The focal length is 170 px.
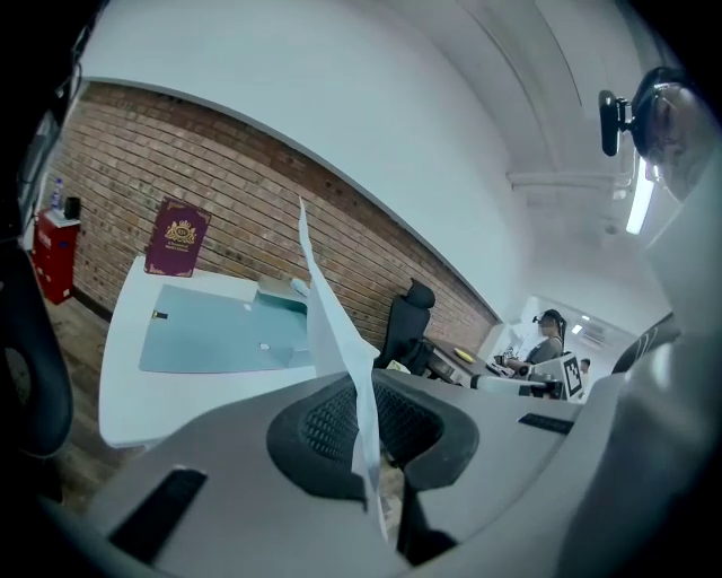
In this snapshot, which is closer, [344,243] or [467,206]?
[344,243]

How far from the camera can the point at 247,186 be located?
0.699 meters

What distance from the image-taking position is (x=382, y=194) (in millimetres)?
883

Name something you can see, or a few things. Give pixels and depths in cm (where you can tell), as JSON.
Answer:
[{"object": "paper", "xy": [328, 326]}, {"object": "folder", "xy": [213, 333], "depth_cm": 30.2}]

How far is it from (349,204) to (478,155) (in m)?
1.307

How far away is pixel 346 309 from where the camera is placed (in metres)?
1.165

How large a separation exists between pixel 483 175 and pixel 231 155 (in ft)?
6.190

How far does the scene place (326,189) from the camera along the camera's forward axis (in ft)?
2.866

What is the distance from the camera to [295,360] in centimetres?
35.8

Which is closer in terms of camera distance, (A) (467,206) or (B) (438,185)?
(B) (438,185)

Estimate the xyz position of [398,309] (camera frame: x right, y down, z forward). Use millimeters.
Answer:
(234, 143, 1062)

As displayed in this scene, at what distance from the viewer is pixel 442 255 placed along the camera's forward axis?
123.8 cm

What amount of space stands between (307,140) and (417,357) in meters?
1.367

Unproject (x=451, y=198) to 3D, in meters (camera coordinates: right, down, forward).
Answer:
(0.671, -0.669, 1.103)

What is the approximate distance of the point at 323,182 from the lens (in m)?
0.853

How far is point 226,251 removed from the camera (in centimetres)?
74.4

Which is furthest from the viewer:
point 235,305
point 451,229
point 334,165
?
point 451,229

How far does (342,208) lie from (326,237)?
0.199 meters
